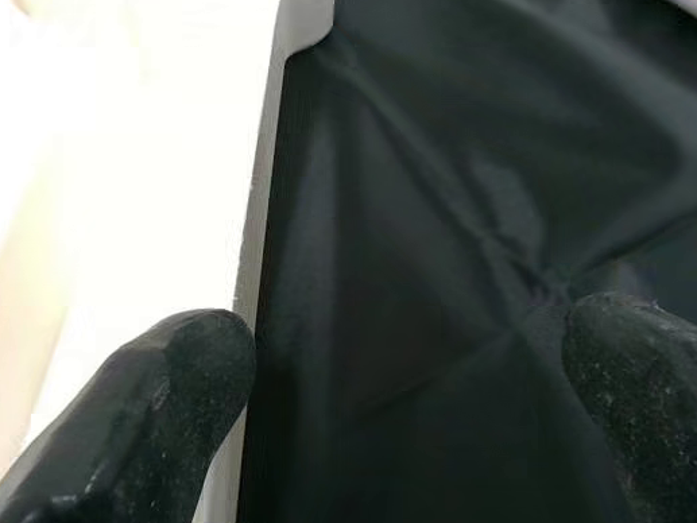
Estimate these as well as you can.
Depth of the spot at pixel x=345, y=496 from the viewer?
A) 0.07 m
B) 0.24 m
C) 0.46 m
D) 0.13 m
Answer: D) 0.13 m
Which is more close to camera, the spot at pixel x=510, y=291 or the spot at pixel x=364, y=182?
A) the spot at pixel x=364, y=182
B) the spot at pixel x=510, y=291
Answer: B) the spot at pixel x=510, y=291
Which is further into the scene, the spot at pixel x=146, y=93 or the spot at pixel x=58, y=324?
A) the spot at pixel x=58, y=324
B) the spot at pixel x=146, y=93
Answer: B) the spot at pixel x=146, y=93
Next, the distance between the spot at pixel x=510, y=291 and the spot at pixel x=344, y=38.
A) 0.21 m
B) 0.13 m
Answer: B) 0.13 m
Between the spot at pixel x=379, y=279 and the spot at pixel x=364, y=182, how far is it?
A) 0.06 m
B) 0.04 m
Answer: B) 0.04 m
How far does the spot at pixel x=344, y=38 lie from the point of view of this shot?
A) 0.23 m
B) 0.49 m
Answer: A) 0.23 m
